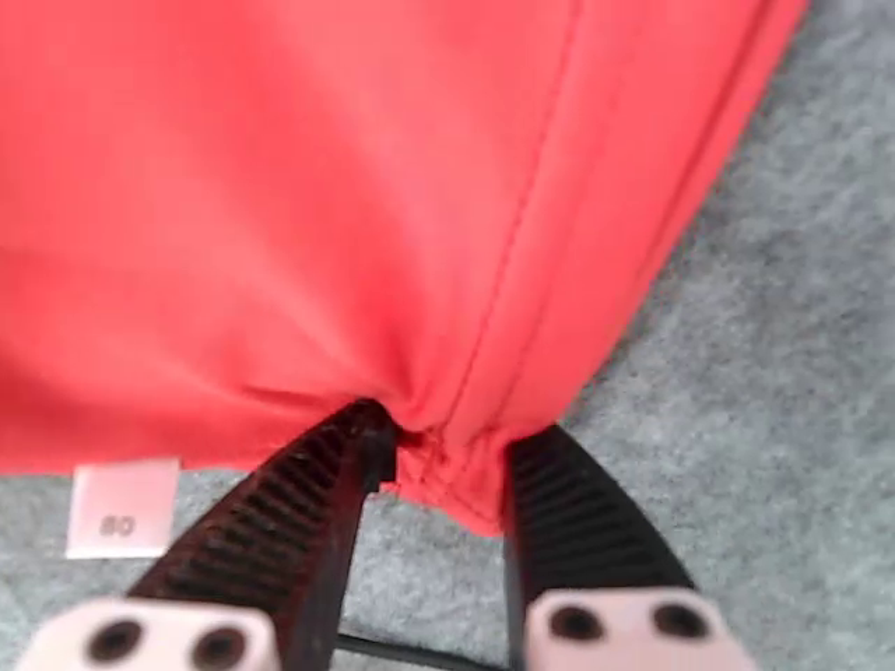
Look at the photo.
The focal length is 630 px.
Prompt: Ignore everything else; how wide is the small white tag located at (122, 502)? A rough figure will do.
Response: 2 centimeters

